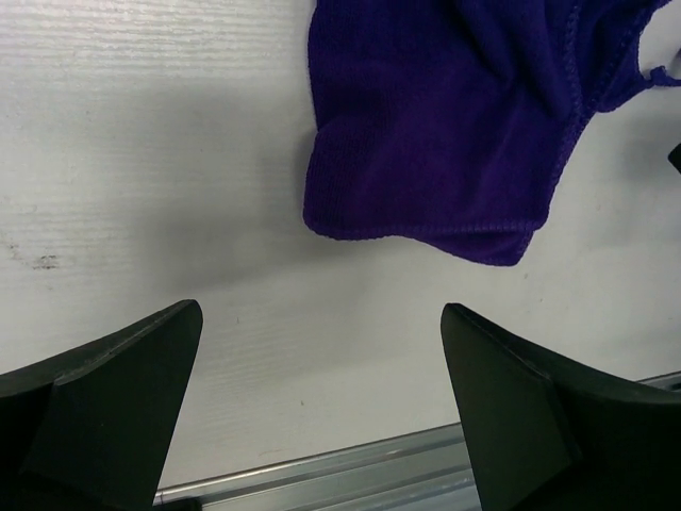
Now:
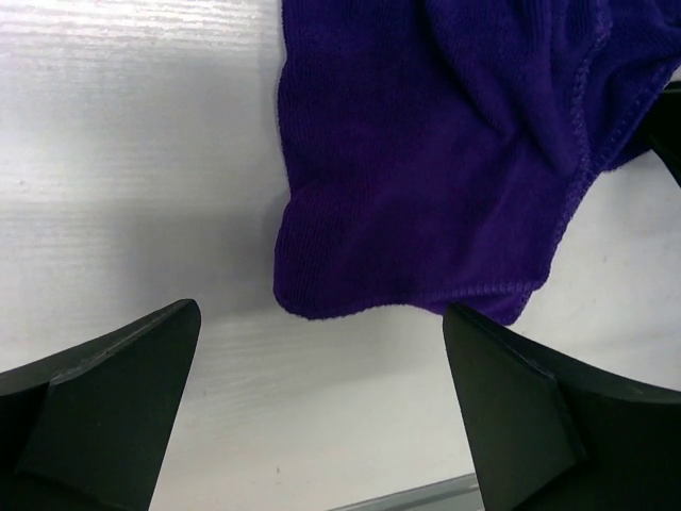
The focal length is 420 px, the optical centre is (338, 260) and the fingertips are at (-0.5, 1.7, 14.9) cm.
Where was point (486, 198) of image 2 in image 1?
[490, 140]
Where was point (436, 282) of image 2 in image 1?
[446, 216]
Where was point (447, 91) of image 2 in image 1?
[455, 36]
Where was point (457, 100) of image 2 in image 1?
[463, 45]
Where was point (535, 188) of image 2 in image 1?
[533, 133]
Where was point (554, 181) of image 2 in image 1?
[551, 126]
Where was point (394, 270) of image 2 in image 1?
[407, 202]
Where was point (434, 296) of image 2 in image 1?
[445, 230]
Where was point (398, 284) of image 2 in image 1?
[413, 215]
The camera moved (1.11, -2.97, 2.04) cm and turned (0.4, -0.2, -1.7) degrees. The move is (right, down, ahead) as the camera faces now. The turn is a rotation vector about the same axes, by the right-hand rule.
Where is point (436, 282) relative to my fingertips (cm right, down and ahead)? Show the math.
Same point in image 1: (446, 216)
Lens distortion: small
With the camera's turn undone = (446, 216) rotated by (-0.4, 0.2, 1.7) degrees = (449, 222)
Disparity in y = 222 − 282 = -60 px
Pixels from centre = 222 − 260 = -38 px
Depth = (focal length × move down − pixels from centre × move ahead) ÷ disparity = (420 × (-2.97) − (-38) × 2.04) ÷ (-60) = (-1247.4 − (-77.52)) ÷ (-60) = -1169.88 ÷ (-60) = 19.5 cm
Right of the camera = (x − centre x) × depth ÷ focal length = (436 − 338) × 19.5 ÷ 420 = 4.5 cm
Down from the camera = (y − centre y) × depth ÷ focal length = (282 − 260) × 19.5 ÷ 420 = 1.0 cm
From the fingertips = (right, down, depth) − fingertips = (4.5, 1.0, 19.5) − (-0.5, 1.7, 14.9) = (5.0, -0.7, 4.6) cm
Between the fingers? no
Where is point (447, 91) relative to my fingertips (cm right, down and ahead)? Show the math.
Same point in image 1: (455, 36)
Lens distortion: small
With the camera's turn undone = (455, 36) rotated by (-0.4, 0.2, 1.7) degrees = (463, 43)
Disparity in y = 43 − 91 = -48 px
Pixels from centre = 43 − 260 = -217 px
Depth = (focal length × move down − pixels from centre × move ahead) ÷ disparity = (420 × (-2.97) − (-217) × 2.04) ÷ (-48) = (-1247.4 − (-442.68)) ÷ (-48) = -804.72 ÷ (-48) = 16.8 cm
Right of the camera = (x − centre x) × depth ÷ focal length = (447 − 338) × 16.8 ÷ 420 = 4.4 cm
Down from the camera = (y − centre y) × depth ÷ focal length = (91 − 260) × 16.8 ÷ 420 = -6.8 cm
From the fingertips = (right, down, depth) − fingertips = (4.4, -6.8, 16.8) − (-0.5, 1.7, 14.9) = (4.9, -8.5, 1.9) cm
Between the fingers? no
